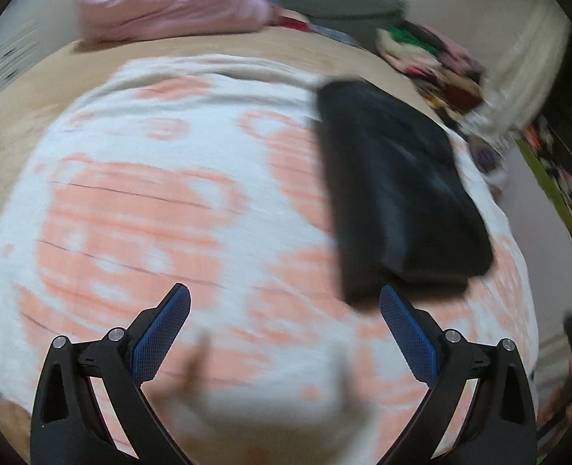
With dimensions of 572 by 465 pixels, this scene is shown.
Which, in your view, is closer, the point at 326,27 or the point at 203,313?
the point at 203,313

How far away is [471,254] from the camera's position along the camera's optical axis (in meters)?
0.19

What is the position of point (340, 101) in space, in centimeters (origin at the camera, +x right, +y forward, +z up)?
(7.0, 25.7, 16.4)

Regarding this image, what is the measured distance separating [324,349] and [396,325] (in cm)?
9.9

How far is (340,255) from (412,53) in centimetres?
168.6

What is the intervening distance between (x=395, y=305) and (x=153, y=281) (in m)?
0.18

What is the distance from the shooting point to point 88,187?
0.644 ft

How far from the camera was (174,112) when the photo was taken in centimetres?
30.3

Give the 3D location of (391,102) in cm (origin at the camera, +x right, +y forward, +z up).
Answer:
(14.5, 25.9, 17.4)

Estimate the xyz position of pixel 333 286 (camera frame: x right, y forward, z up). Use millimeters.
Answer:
(44, 209, -49)

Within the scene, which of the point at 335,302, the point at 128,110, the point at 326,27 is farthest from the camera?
the point at 326,27

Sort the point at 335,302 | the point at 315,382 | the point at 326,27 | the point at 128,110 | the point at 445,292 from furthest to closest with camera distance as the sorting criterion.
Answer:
the point at 326,27 → the point at 128,110 → the point at 445,292 → the point at 335,302 → the point at 315,382

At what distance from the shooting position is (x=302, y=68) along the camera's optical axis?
1.906 ft

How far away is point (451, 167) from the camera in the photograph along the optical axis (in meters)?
0.25

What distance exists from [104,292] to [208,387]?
0.387 ft

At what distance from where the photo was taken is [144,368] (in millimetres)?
61

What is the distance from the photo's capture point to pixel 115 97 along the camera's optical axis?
0.942ft

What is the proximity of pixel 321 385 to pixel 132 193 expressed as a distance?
26.0cm

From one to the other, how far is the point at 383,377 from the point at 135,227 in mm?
269

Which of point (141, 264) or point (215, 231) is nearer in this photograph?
point (141, 264)

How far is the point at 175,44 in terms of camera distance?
0.52m

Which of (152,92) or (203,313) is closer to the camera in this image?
(203,313)

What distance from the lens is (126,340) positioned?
62 mm
